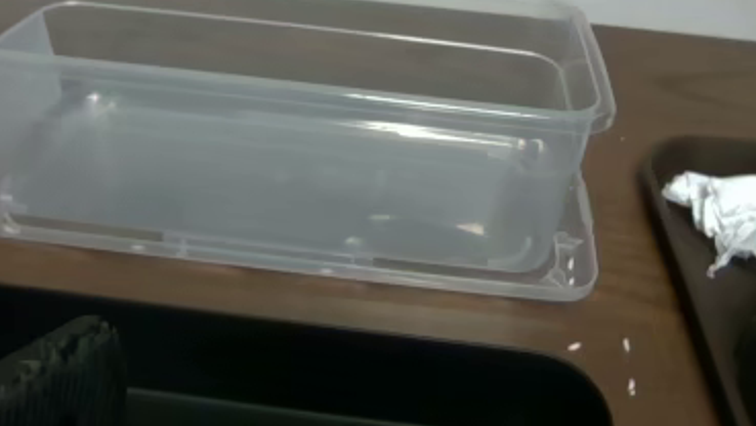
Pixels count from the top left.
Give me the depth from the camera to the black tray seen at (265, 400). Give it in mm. about 261 millimeters
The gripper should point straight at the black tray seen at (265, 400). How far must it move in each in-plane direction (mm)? 63 millimeters left / 144 millimeters down
